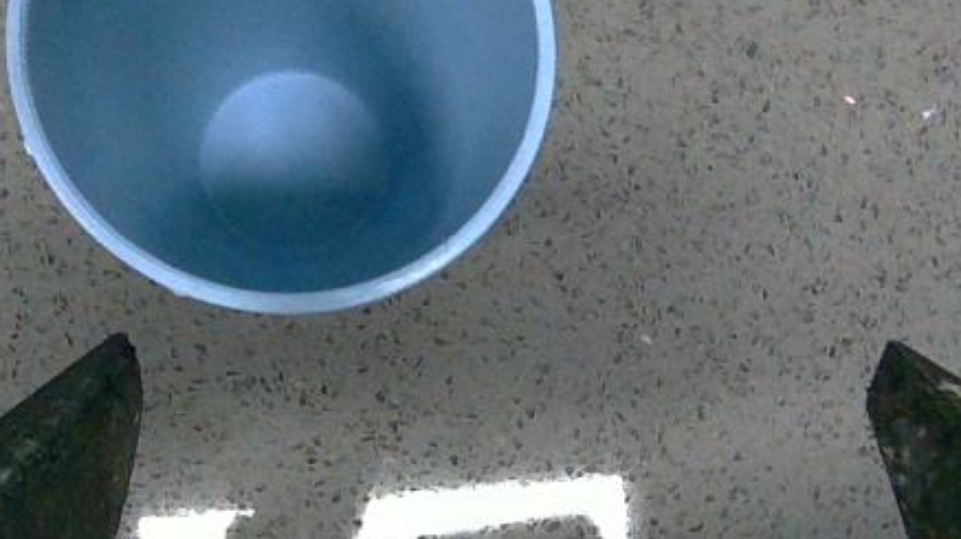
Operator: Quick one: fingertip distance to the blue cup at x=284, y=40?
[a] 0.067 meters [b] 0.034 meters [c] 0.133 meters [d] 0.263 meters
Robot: c
